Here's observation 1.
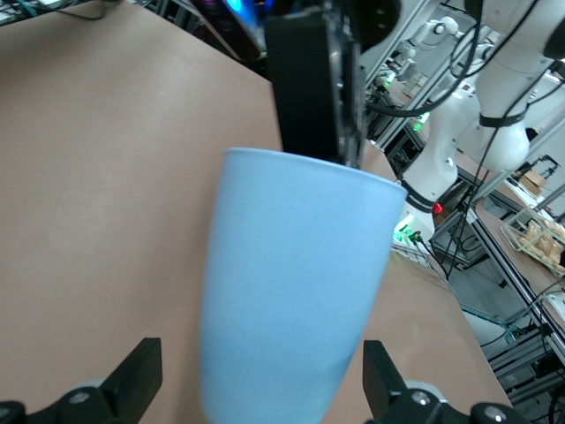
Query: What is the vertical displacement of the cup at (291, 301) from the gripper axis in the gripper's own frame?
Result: up 3.0 cm
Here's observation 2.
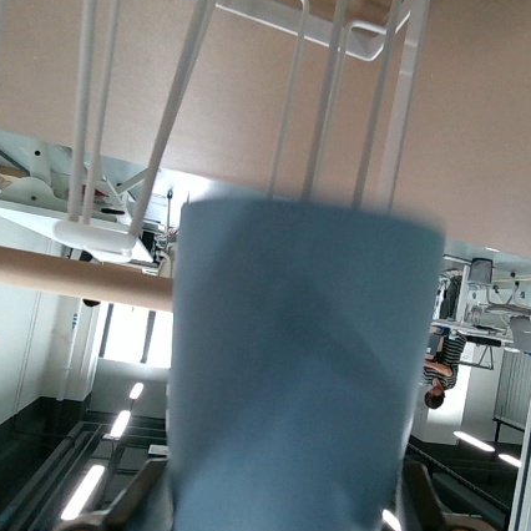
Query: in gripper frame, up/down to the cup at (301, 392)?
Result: up 4.5 cm
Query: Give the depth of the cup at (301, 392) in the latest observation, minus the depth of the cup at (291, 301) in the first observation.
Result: -3.1 cm
